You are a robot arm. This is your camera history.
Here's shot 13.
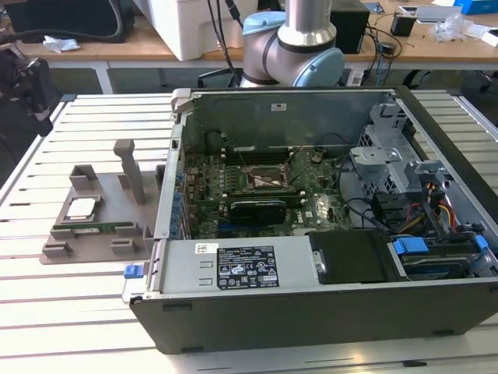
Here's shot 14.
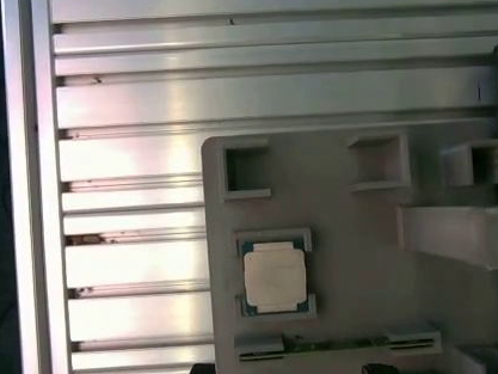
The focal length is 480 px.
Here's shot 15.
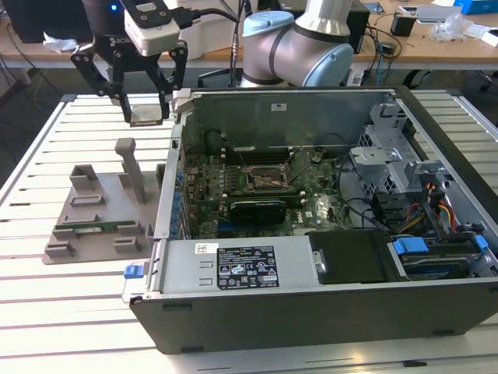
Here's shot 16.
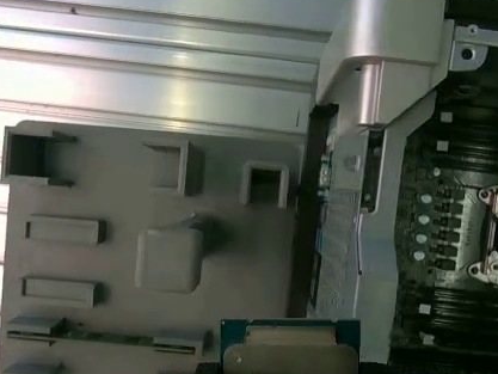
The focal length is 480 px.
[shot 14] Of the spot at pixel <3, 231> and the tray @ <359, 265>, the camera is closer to the tray @ <359, 265>.
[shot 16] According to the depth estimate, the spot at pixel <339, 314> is 22.1 cm from the camera.
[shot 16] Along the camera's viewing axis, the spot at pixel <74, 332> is 35.9 cm out.
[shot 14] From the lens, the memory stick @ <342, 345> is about 33.6 cm away.
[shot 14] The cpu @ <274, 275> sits 33.2 cm from the camera.
